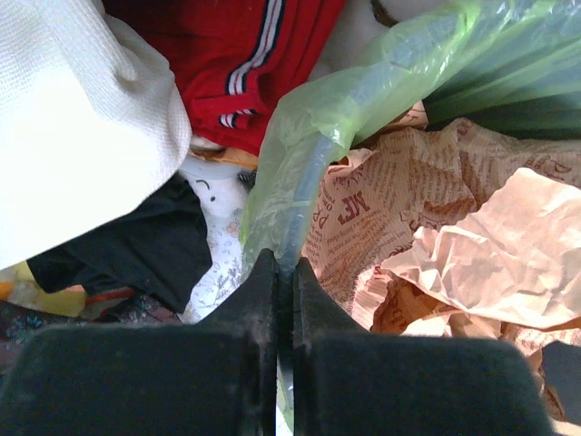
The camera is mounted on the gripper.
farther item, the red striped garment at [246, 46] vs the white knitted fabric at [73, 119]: The red striped garment
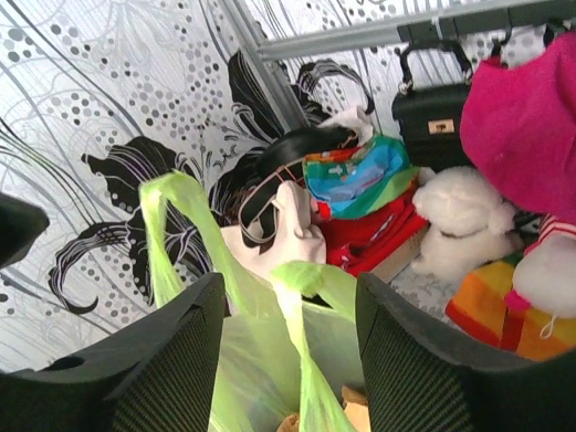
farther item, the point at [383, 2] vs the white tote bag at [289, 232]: The white tote bag at [289, 232]
